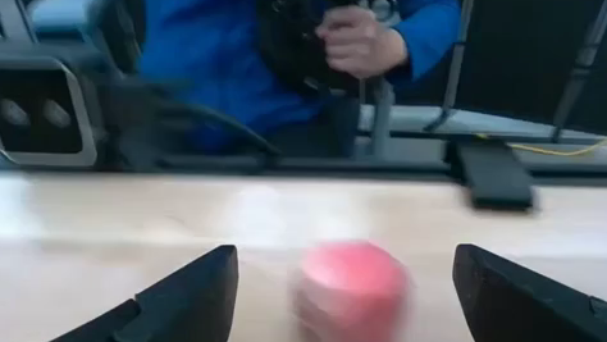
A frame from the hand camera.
measured depth of the ball at (348, 300) (cm) = 9.6
the point at (398, 201) vs the point at (541, 80) nearer = point at (398, 201)
camera depth of the point at (339, 297) (cm) = 9.7
the point at (87, 223) depth from viewpoint (cm) = 16.0
real distance the point at (87, 223) to the point at (541, 80) (cm) = 212.4
distance the ball at (348, 300) to the point at (163, 146) (cm) = 13.5
